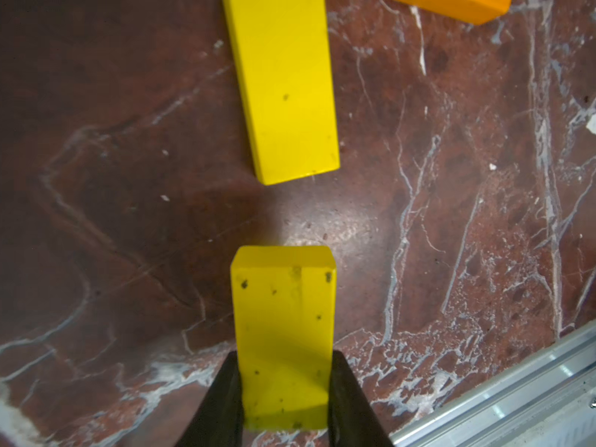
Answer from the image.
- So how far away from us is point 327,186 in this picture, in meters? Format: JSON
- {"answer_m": 0.111}
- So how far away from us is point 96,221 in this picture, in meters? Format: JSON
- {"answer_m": 0.085}
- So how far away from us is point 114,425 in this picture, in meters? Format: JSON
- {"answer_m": 0.104}
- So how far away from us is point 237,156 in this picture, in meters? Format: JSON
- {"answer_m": 0.095}
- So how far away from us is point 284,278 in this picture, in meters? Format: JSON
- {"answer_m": 0.070}
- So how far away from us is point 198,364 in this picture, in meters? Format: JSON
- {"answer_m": 0.111}
